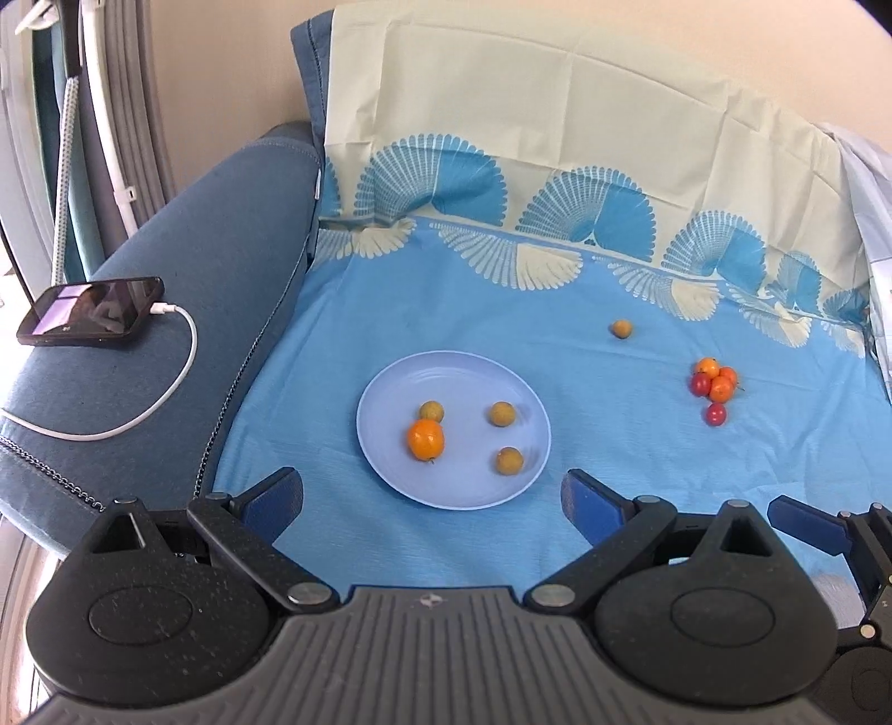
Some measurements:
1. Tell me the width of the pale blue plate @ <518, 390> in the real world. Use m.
0.194 m.
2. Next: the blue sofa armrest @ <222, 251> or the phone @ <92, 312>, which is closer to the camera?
The phone.
